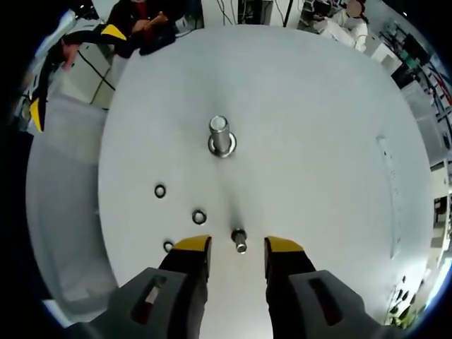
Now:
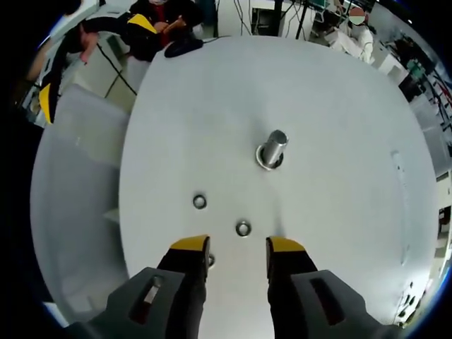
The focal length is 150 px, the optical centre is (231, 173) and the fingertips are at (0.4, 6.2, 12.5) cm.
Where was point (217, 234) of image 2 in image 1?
[177, 223]
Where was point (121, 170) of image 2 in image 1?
[100, 168]
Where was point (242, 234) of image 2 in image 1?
[197, 222]
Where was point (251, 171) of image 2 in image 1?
[206, 160]
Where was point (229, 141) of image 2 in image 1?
[188, 132]
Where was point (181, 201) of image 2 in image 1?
[146, 192]
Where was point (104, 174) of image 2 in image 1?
[87, 172]
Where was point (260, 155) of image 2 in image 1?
[212, 144]
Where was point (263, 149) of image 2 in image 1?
[212, 137]
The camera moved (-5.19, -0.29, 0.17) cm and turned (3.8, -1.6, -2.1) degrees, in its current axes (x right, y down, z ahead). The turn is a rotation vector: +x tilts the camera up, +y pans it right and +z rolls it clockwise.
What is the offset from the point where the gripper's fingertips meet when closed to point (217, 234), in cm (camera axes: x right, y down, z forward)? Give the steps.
Same point in image 1: (177, 223)
Lens distortion: too large to triangulate
Depth by eye ≈ 17.4 cm
Right of the camera ≈ -1.7 cm
Down from the camera ≈ 7.6 cm
From the fingertips = (right, down, depth) - fingertips = (-1.7, 7.6, 17.4) - (0.4, 6.2, 12.5) = (-2.1, 1.4, 4.9) cm
Is that point where the fingertips would close? no
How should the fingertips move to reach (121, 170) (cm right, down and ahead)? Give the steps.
Same point in image 1: (100, 168)
Lens distortion: too large to triangulate
Depth by eye ≈ 20.5 cm
Right of the camera ≈ -18.5 cm
Down from the camera ≈ -0.5 cm
From the fingertips = (right, down, depth) - fingertips = (-18.5, -0.5, 20.5) - (0.4, 6.2, 12.5) = (-18.9, -6.7, 8.0) cm
Is that point where the fingertips would close? no
